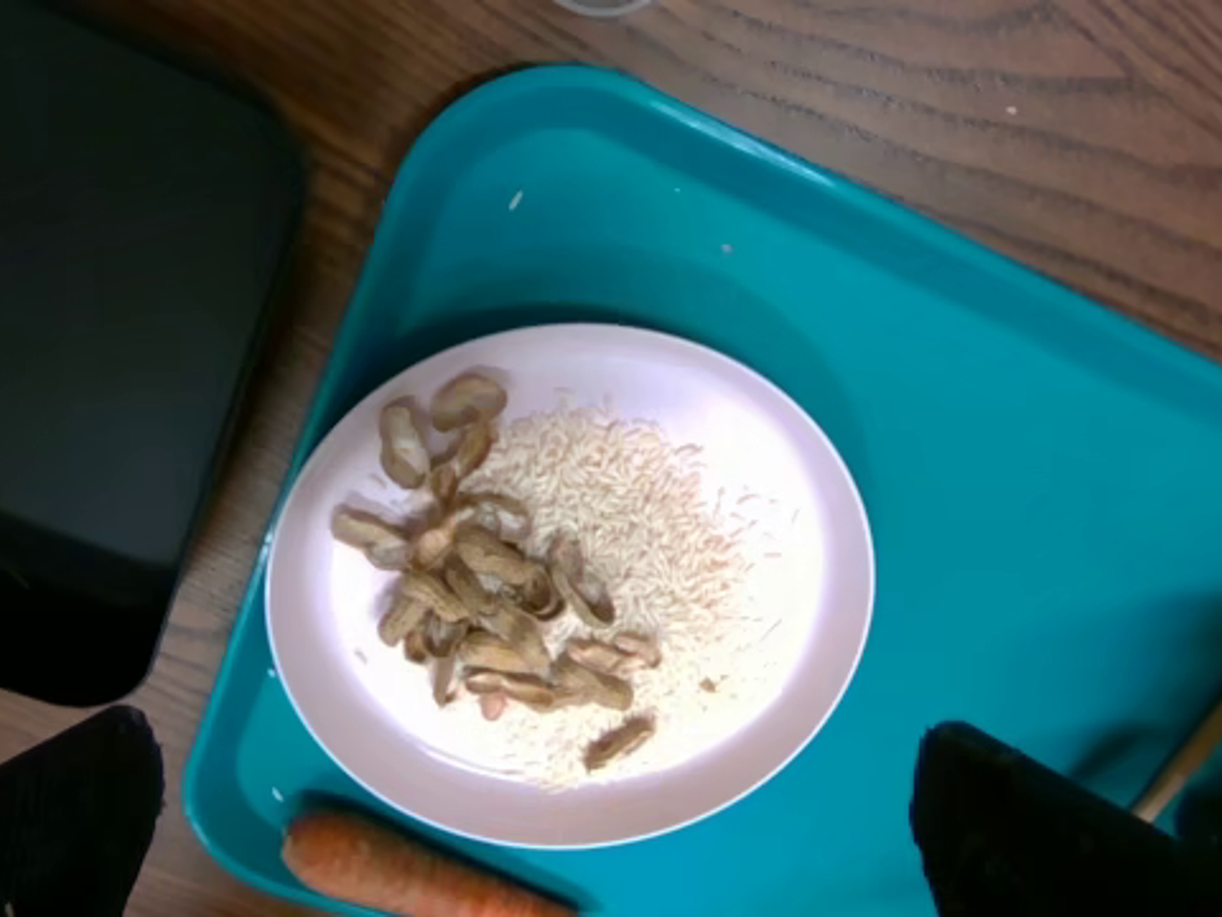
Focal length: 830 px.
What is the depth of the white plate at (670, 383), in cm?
25.2
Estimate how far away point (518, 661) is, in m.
0.26
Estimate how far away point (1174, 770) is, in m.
0.31
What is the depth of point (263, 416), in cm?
25.1
